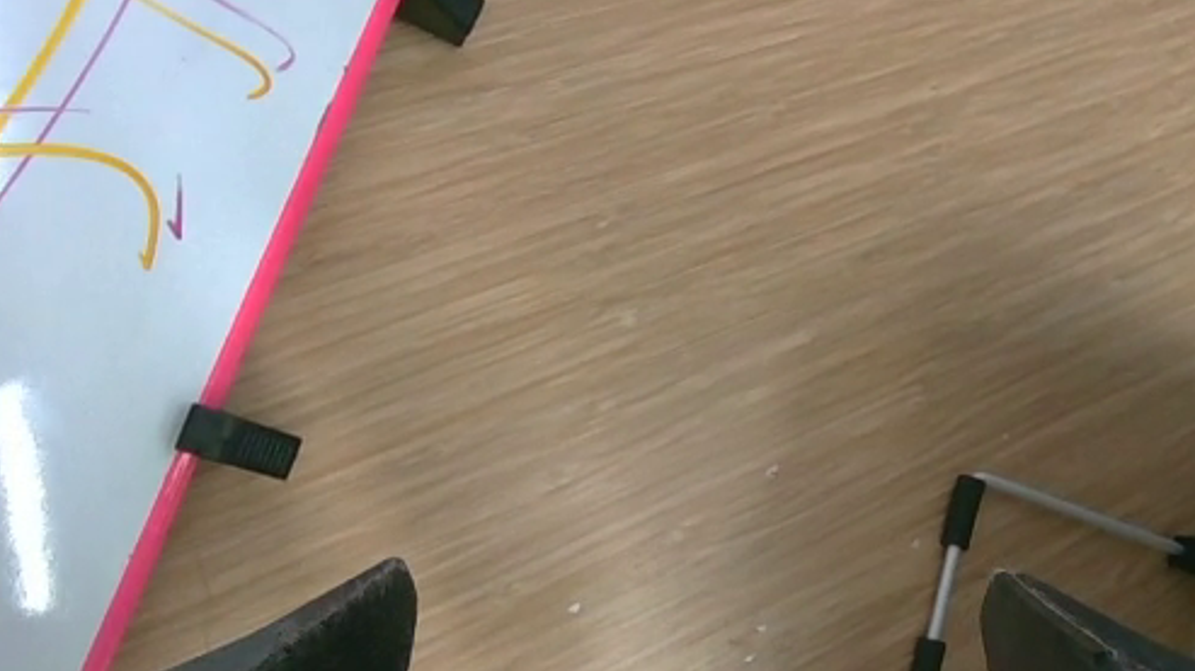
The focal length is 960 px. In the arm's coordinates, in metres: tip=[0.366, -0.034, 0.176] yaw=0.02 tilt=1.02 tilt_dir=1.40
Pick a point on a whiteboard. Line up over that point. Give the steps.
Whiteboard: pixel (156, 37)
Spot straight below the gripper: (560, 582)
Error right in the image ≈ -0.108 m
Error up in the image ≈ 0.130 m
Image right, in the arm's axes = (cos(yaw), sin(yaw)) = (cos(0.02), sin(0.02)) = (1.000, 0.020)
Image up, in the arm's axes = (-sin(yaw), cos(yaw)) = (-0.020, 1.000)
Move = error right · image right + error up · image up = -0.108 · (1.000, 0.020) + 0.130 · (-0.020, 1.000) = (-0.111, 0.128) m
Goal = tip + move = (0.366, -0.034) + (-0.111, 0.128) = (0.255, 0.094) m
Length of the move = √((-0.111)² + 0.128²) = 0.169 m
Lined up before moving (within 0.02 m)? 0.169 ≥ 0.02, so no
